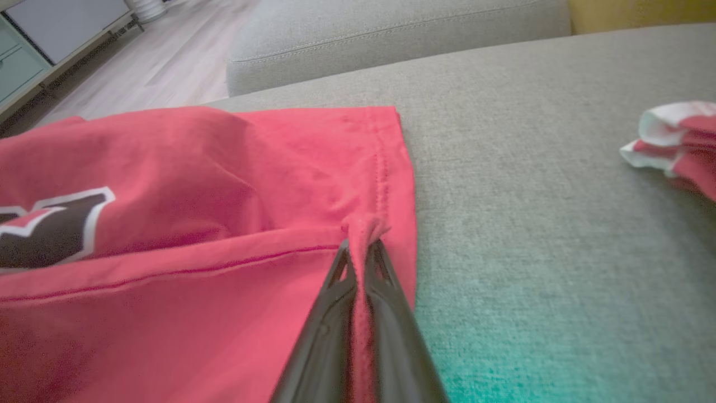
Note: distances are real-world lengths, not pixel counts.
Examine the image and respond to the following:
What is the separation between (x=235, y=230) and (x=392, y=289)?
0.07 metres

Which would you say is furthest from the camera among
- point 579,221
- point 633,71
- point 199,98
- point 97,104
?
point 97,104

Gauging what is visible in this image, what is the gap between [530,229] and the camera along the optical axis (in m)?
0.11

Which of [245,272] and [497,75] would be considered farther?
[497,75]

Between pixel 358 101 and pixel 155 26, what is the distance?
3.15 meters

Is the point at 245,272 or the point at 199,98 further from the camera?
the point at 199,98

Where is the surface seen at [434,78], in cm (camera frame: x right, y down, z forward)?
(5.8, -10.9, 20.6)

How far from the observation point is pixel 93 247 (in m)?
0.09

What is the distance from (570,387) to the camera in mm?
81

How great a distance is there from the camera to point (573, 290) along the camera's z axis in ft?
0.31

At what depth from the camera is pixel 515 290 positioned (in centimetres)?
9.9

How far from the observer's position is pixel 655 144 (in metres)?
0.10

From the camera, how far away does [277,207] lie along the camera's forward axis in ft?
0.41

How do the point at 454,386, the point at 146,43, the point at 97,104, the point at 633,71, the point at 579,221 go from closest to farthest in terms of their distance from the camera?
1. the point at 454,386
2. the point at 579,221
3. the point at 633,71
4. the point at 97,104
5. the point at 146,43

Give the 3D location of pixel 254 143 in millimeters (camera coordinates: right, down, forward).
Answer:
(-52, -40, 138)

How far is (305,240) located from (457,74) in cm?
18.1

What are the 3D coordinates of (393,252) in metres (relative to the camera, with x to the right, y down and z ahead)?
(0.014, 0.011, 0.106)

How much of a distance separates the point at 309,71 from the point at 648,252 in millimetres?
445

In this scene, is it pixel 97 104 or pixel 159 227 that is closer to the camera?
pixel 159 227

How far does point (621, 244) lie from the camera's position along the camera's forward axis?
101 millimetres

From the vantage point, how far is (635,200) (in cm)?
11.0

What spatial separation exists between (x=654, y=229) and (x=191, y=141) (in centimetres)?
18.6

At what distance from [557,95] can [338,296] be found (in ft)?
0.60
